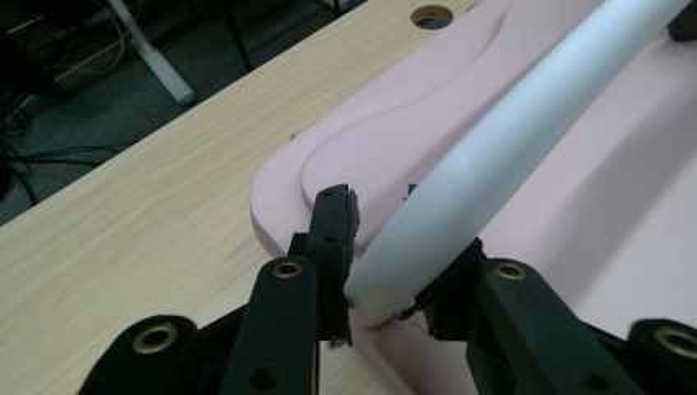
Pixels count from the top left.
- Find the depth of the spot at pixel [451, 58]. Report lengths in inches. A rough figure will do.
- Maybe 7 in.
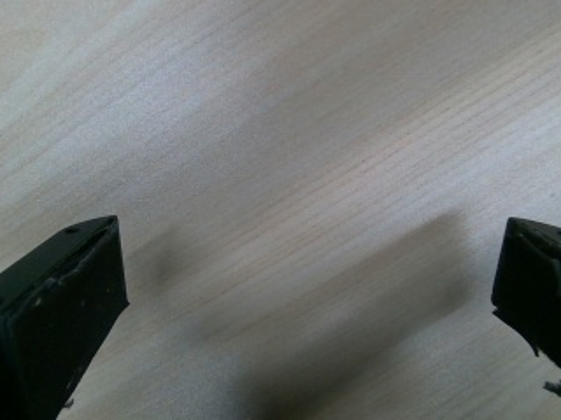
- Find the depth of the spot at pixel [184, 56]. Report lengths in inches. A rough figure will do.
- Maybe 4 in.
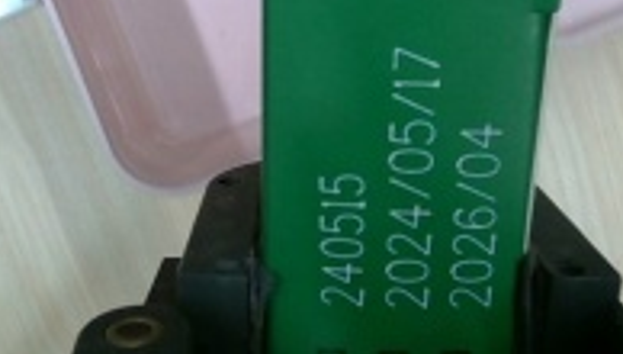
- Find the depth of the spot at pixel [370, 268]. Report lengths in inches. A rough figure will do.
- Maybe 3 in.
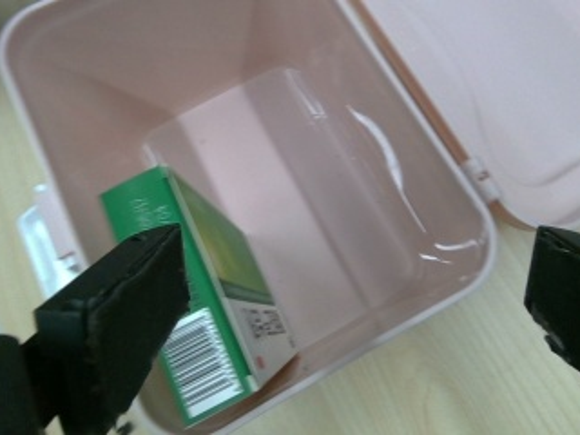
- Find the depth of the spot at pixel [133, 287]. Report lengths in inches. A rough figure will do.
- Maybe 3 in.
